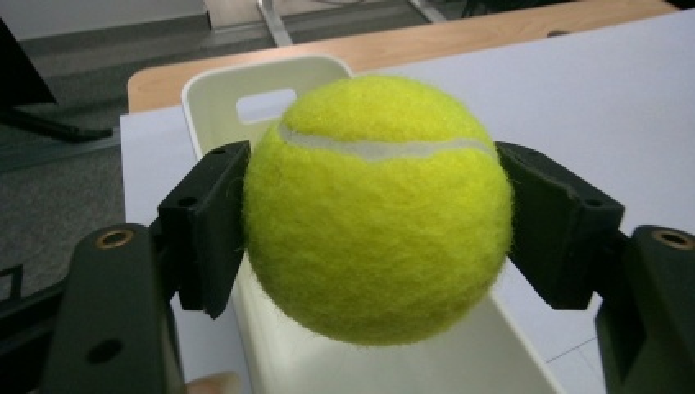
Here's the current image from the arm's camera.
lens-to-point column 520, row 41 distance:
47.8 centimetres.
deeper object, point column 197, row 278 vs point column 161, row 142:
Point column 161, row 142.
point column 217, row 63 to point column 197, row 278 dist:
39.0 centimetres.
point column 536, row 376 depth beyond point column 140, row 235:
5.5 centimetres.
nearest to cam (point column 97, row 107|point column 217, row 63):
Point column 217, row 63.
